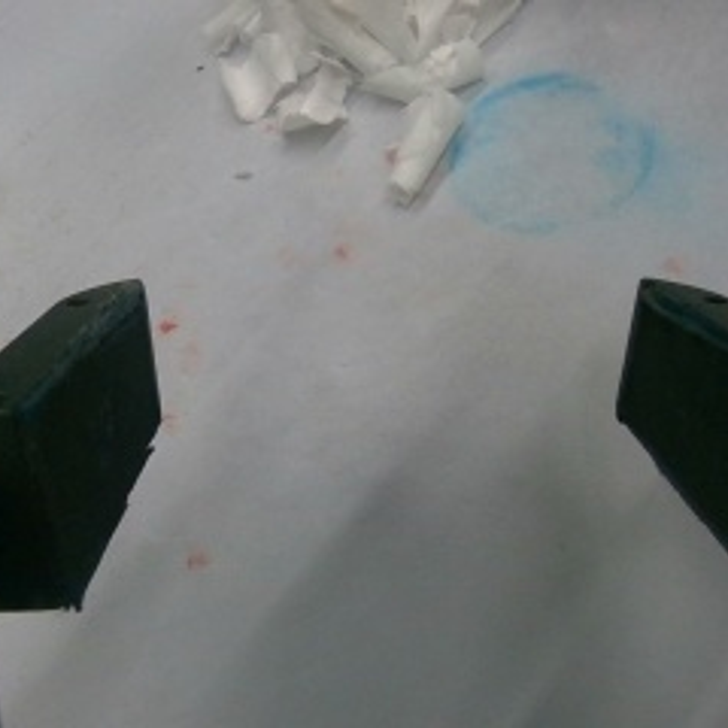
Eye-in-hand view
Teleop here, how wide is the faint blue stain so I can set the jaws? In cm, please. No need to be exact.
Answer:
5 centimetres.
